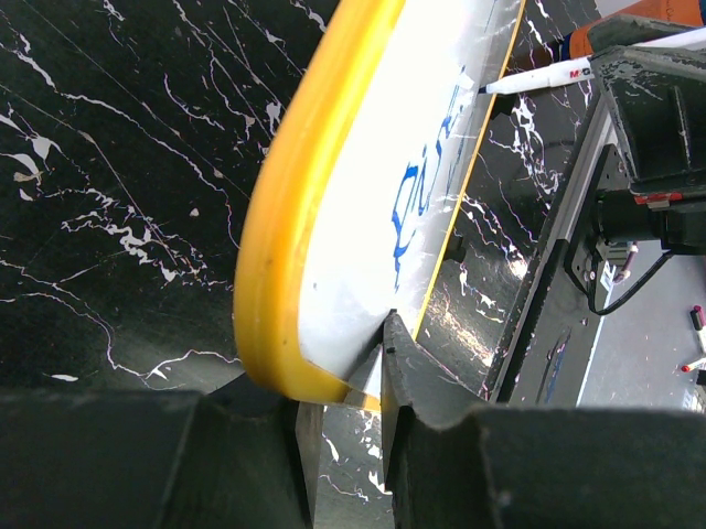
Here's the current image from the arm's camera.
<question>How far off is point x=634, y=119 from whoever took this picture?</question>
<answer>195 mm</answer>
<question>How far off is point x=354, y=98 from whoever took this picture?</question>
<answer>66 mm</answer>
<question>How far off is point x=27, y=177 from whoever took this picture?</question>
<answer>193 mm</answer>
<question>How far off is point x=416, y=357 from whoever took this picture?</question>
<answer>101 mm</answer>
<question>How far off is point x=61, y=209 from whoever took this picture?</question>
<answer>201 mm</answer>
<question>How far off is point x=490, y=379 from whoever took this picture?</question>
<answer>401 mm</answer>
